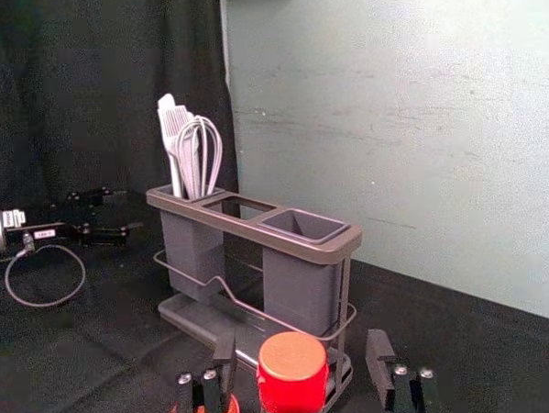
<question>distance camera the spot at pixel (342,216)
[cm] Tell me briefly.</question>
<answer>92.7cm or so.</answer>
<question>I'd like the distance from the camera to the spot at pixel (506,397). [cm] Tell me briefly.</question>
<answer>33.4cm from the camera.</answer>
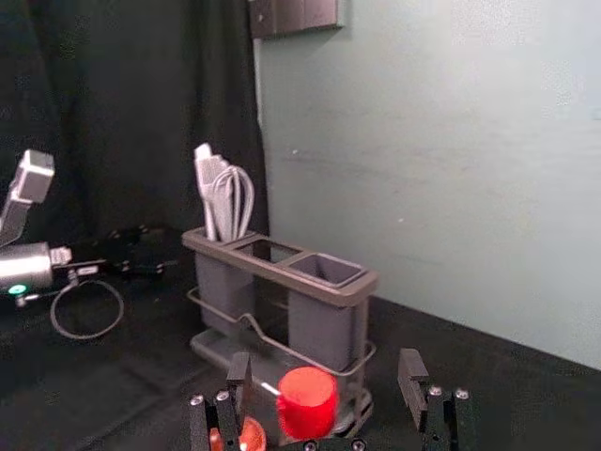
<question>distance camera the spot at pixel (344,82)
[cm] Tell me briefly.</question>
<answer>88.3cm or so.</answer>
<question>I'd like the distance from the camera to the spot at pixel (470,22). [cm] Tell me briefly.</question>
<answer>69.2cm from the camera.</answer>
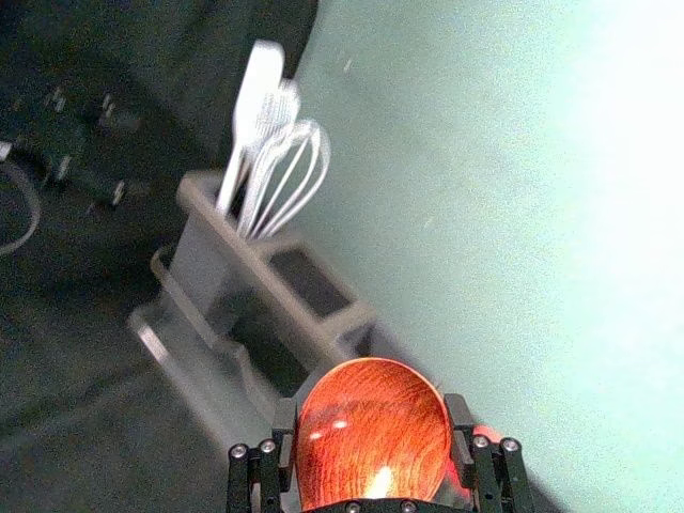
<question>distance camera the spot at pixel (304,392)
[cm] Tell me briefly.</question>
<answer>28.3cm or so.</answer>
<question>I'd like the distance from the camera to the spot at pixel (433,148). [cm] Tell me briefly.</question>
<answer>77.9cm from the camera.</answer>
